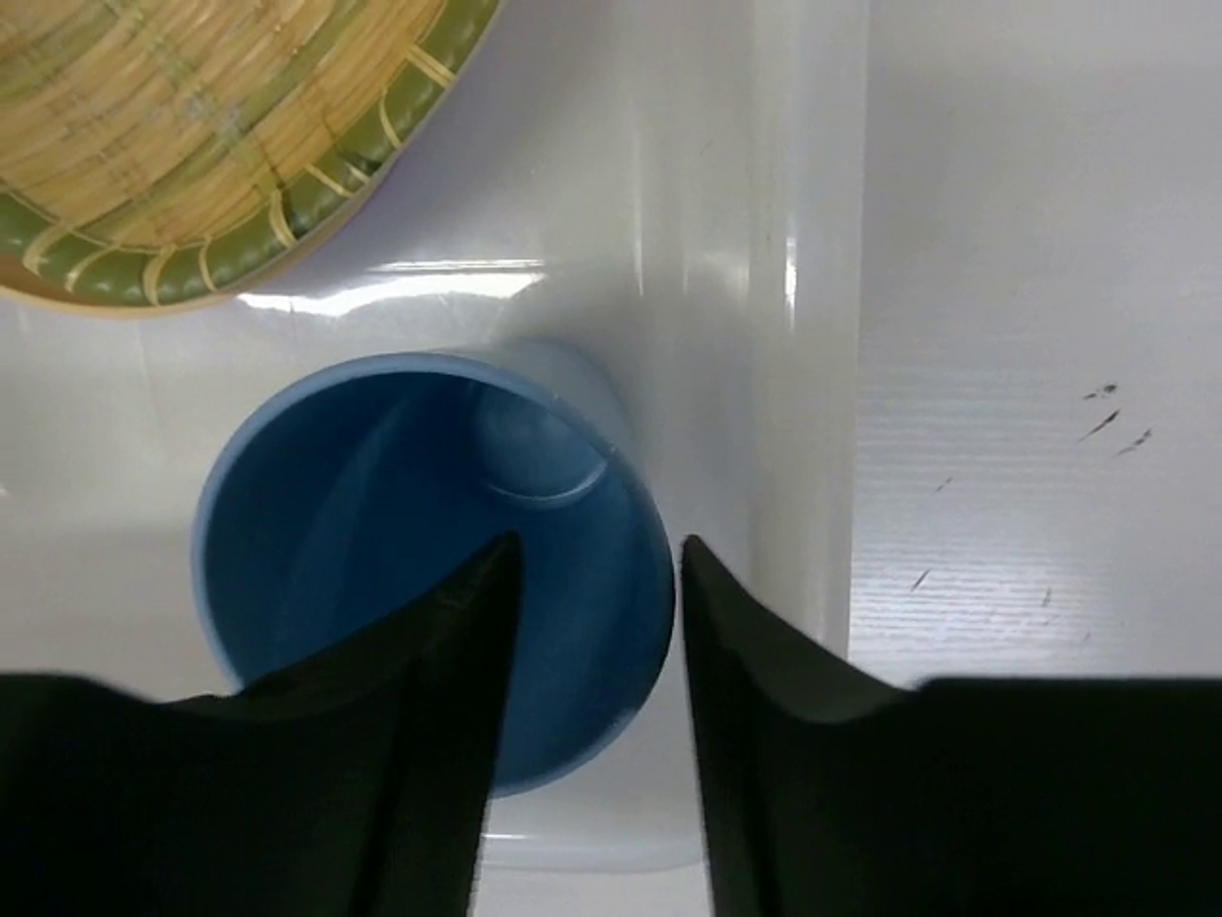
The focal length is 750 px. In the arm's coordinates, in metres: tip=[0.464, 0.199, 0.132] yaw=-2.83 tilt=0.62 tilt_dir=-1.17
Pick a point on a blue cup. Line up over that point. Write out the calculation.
Blue cup: at (384, 467)
Spot straight below the gripper: (632, 428)
Offset right in the image ≈ -0.062 m
Offset up in the image ≈ 0.002 m
Image right, in the arm's axes = (cos(yaw), sin(yaw)) = (cos(-2.83), sin(-2.83)) = (-0.952, -0.307)
Image up, in the arm's axes = (-sin(yaw), cos(yaw)) = (0.307, -0.952)
Move = offset right × image right + offset up × image up = -0.062 × (-0.952, -0.307) + 0.002 × (0.307, -0.952) = (0.060, 0.017) m
Target = tip + move = (0.464, 0.199) + (0.060, 0.017) = (0.524, 0.216) m
Distance to move = √(0.060² + 0.017²) = 0.062 m
Lined up already (within 0.02 m)? 0.062 ≥ 0.02, so no
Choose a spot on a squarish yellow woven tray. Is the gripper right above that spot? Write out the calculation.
Squarish yellow woven tray: at (188, 138)
Spot straight below the gripper: (632, 428)
Offset right in the image ≈ -0.111 m
Offset up in the image ≈ 0.086 m
Image right, in the arm's axes = (cos(yaw), sin(yaw)) = (cos(-2.83), sin(-2.83)) = (-0.952, -0.307)
Image up, in the arm's axes = (-sin(yaw), cos(yaw)) = (0.307, -0.952)
Move = offset right × image right + offset up × image up = -0.111 × (-0.952, -0.307) + 0.086 × (0.307, -0.952) = (0.132, -0.048) m
Target = tip + move = (0.464, 0.199) + (0.132, -0.048) = (0.596, 0.151) m
Distance to move = √(0.132² + (-0.048)²) = 0.140 m
Lined up (within 0.02 m)? 0.140 ≥ 0.02, so no
